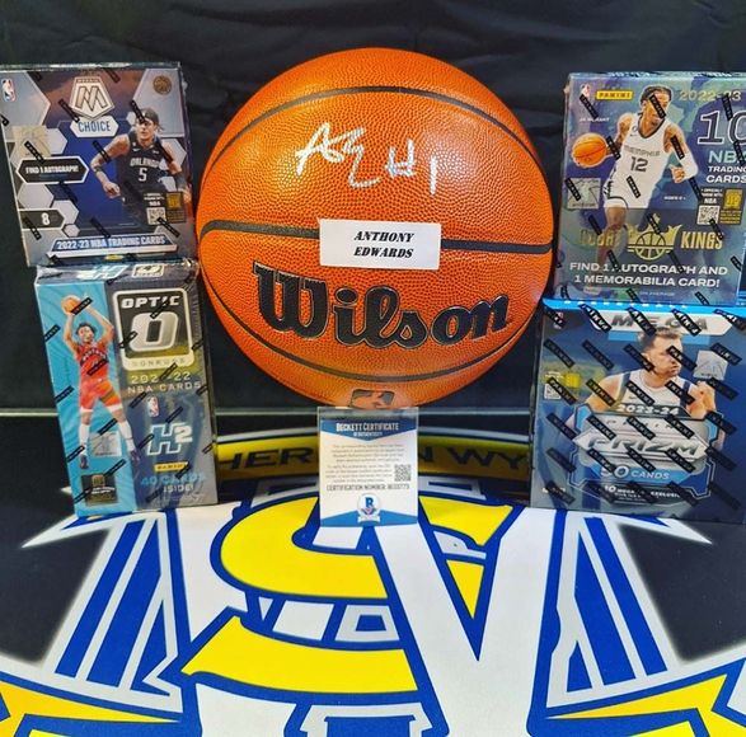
<question>Measure the width of the orange basketball at [383, 186] from the image. (Unit: centimeters) Roughly is fine.</question>
<answer>about 22 cm</answer>
<question>Planning a pinch grasp on the panini trading card box at [130, 384]: how wide is it? (Unit: centimeters) Roughly is fine.</question>
<answer>about 11 cm</answer>
<question>Could you tell me whether the beckett certificate card would fit into a gap 5 cm wide? (yes/no)</question>
<answer>no</answer>
<question>What's the physical length of the panini trading card box at [130, 384]? (Unit: centimeters) Roughly is fine.</question>
<answer>about 17 cm</answer>
